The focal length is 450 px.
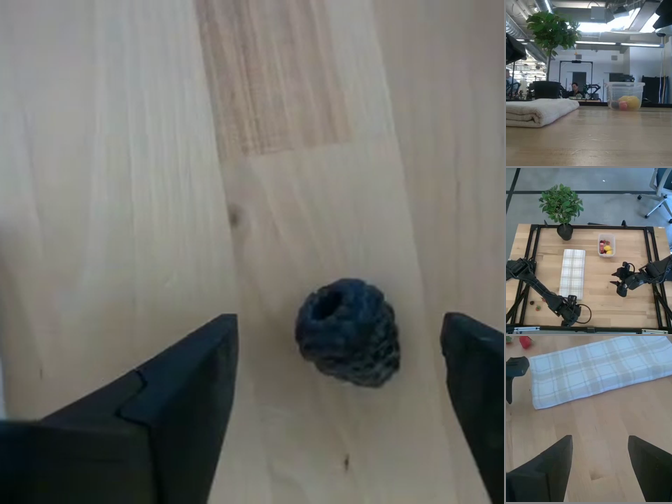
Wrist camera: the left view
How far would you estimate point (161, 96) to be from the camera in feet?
0.388

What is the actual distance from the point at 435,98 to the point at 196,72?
2.48 inches

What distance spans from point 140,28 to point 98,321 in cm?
7.6

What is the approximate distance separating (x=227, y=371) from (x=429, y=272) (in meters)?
0.057

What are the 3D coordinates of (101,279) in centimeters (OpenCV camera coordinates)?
(-3.8, 0.7, 11.7)

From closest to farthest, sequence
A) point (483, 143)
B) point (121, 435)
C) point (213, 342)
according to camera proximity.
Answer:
point (121, 435) < point (213, 342) < point (483, 143)

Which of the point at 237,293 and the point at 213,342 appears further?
the point at 237,293

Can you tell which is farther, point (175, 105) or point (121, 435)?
point (175, 105)

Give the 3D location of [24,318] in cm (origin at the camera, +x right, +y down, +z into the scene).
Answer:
(-5.7, 1.7, 11.7)

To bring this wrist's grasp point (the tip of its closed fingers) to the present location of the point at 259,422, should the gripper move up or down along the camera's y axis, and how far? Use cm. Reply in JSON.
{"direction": "down", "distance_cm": 2.3}

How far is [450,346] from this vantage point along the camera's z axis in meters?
0.097

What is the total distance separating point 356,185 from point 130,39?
69mm

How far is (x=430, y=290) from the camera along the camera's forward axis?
115mm

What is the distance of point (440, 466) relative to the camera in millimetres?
113

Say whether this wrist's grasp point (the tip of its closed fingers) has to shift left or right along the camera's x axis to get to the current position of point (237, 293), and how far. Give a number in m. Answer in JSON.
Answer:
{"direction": "left", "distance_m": 0.022}

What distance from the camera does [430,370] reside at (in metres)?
0.114

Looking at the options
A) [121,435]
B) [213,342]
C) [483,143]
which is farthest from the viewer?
[483,143]

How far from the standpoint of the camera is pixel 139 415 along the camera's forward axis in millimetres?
63

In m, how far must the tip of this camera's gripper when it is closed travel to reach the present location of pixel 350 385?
0.017

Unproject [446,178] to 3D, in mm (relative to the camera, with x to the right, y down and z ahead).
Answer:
(51, -19, 116)

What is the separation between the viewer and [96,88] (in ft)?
0.390

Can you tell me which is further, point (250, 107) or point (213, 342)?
point (250, 107)

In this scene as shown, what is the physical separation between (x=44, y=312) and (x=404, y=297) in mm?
91

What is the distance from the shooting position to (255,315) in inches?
4.56

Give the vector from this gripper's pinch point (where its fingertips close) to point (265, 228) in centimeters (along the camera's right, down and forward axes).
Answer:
(-1.5, -2.6, 0.8)

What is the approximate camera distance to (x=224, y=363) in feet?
0.325
